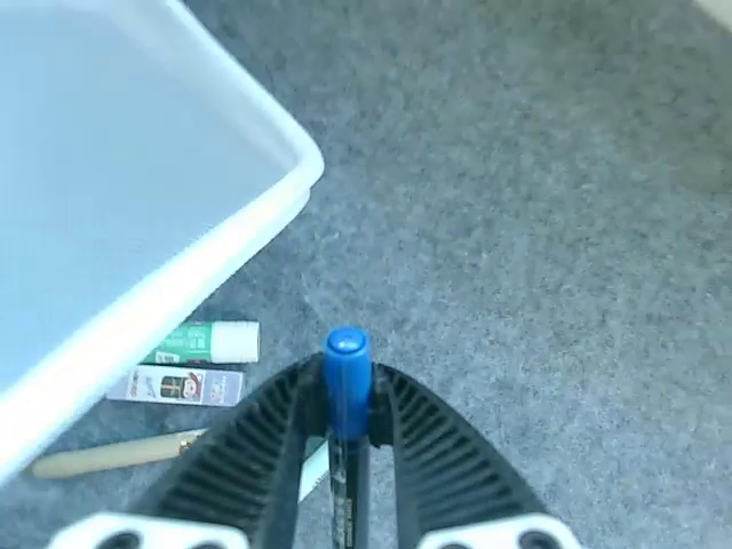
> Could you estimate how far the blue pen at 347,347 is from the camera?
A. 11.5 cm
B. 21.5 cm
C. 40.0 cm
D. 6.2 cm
A
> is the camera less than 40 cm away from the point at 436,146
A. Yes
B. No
A
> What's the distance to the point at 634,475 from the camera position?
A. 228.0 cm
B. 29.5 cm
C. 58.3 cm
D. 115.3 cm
B
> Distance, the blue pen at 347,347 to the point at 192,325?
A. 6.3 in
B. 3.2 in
A
